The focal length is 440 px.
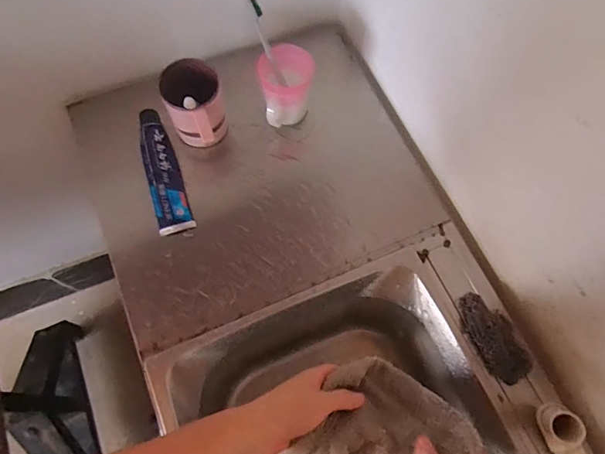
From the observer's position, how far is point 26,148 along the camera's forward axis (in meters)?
0.930

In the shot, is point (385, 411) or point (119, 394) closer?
point (385, 411)

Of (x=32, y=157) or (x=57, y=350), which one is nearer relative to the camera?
(x=32, y=157)

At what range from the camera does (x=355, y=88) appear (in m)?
0.745

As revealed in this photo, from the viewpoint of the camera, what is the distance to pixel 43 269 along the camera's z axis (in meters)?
1.185

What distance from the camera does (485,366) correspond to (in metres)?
0.572

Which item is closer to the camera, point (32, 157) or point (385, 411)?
point (385, 411)

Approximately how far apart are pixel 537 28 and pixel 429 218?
10.98 inches

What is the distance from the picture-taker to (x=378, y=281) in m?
0.602

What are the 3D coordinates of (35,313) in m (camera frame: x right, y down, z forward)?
(-0.795, 0.258, 1.306)

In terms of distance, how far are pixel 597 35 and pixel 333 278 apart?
0.406m

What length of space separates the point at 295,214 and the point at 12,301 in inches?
41.95

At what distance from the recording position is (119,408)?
1.340 m

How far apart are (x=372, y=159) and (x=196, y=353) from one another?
38.8cm

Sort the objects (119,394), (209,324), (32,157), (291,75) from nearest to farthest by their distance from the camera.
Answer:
(209,324), (291,75), (32,157), (119,394)

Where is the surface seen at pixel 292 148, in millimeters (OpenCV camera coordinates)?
(-16, -126, 698)

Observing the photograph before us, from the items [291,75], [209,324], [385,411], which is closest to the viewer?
[385,411]

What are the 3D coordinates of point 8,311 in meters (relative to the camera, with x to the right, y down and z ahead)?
(-0.855, 0.245, 1.278)

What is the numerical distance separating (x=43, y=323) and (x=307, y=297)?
3.482ft

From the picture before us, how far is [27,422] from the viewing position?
0.923 meters

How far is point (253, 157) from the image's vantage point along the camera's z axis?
2.266 ft

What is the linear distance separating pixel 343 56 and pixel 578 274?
0.520m

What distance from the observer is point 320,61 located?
76.9 cm
